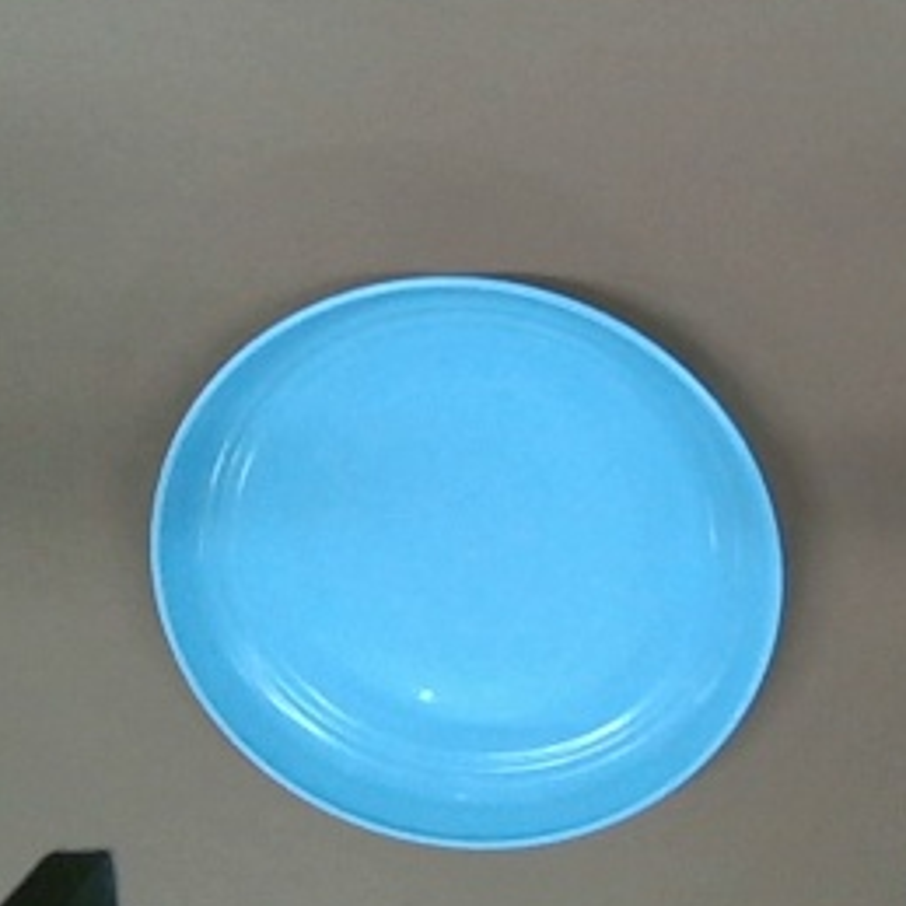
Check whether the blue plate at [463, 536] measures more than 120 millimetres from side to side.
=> yes
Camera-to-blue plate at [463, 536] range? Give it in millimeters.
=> The camera is 439 millimetres from the blue plate at [463, 536].
